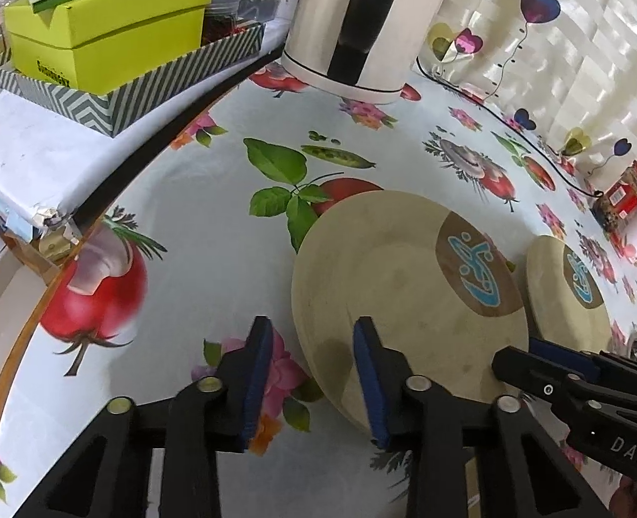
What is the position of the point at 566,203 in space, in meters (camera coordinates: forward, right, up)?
(0.331, 0.359, 0.075)

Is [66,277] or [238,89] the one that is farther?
[238,89]

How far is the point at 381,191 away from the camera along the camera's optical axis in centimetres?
17.7

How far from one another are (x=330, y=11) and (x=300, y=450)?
12.50 inches

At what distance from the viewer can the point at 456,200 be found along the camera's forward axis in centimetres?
22.9

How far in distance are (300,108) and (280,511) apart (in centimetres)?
27.4

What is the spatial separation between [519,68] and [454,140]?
238 mm

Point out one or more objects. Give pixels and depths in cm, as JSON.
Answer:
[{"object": "flowered bench", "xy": [212, 232], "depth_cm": 15.5}]

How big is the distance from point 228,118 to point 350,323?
17.2 cm

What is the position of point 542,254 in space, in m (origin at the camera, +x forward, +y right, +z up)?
(0.209, 0.189, 0.002)

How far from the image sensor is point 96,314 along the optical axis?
11.4 cm

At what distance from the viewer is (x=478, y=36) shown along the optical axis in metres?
0.345

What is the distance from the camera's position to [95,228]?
0.432ft

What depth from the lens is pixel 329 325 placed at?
0.133 metres

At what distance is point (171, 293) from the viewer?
132mm

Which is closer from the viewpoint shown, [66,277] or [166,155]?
[66,277]

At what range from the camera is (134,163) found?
19.0cm

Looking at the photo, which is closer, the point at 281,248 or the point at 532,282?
the point at 281,248
